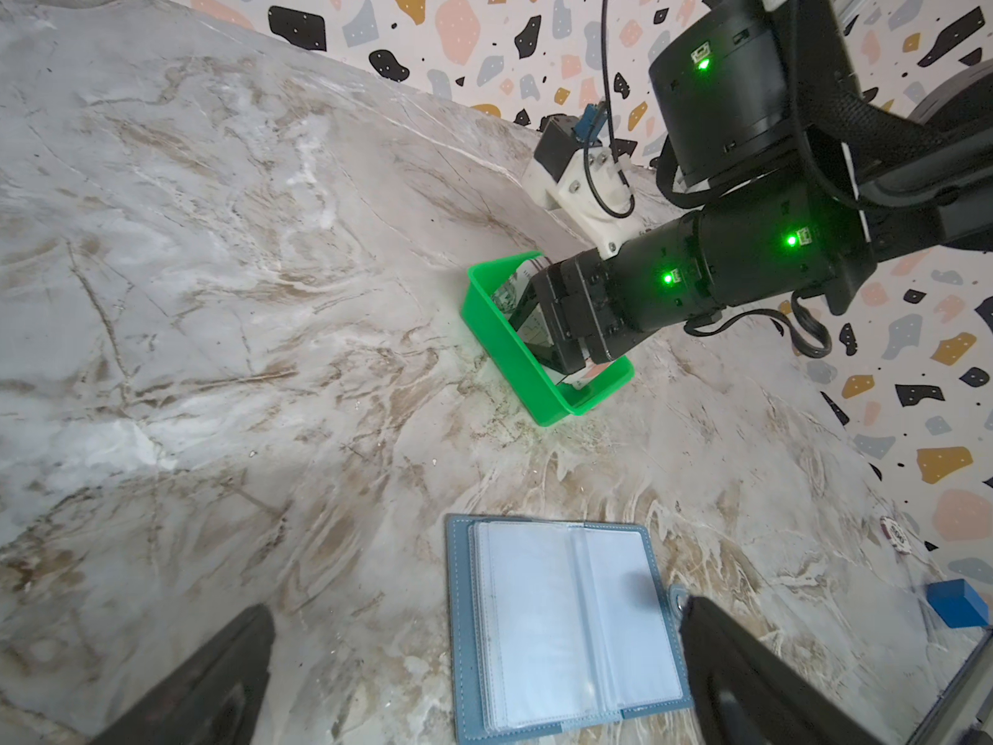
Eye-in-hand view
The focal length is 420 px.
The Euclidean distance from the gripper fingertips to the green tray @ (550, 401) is 8.5 inches.
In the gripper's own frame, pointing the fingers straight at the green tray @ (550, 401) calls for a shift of 2.1 inches right and 2.2 inches down.
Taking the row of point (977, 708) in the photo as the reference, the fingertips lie above it.
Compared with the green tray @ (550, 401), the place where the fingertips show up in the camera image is lower.
